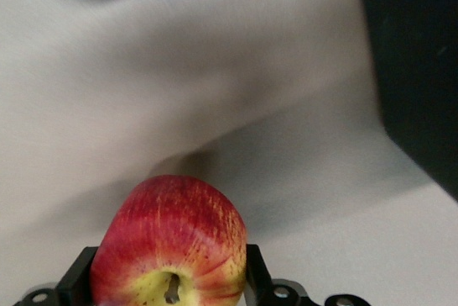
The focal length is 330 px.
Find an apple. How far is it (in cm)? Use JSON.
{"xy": [168, 273], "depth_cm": 14.0}
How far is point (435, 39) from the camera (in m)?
0.111
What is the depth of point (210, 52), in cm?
16.0
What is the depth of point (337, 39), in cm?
15.9
